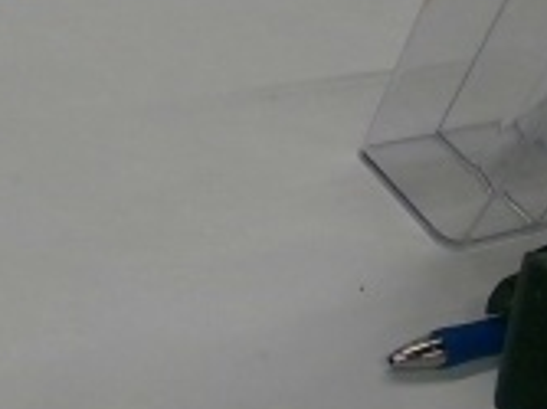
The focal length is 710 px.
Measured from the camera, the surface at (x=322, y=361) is 215 millimetres away.
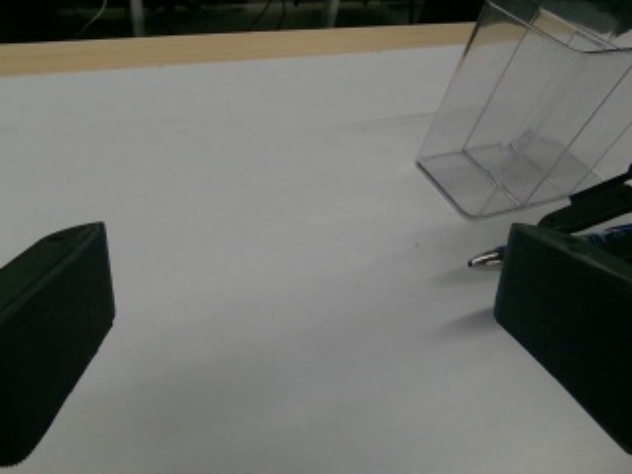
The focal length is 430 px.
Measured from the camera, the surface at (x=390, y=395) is 178 millimetres away.
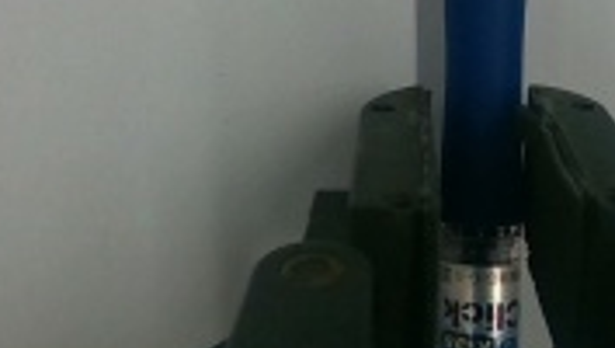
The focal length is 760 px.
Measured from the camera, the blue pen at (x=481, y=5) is 85 millimetres away.
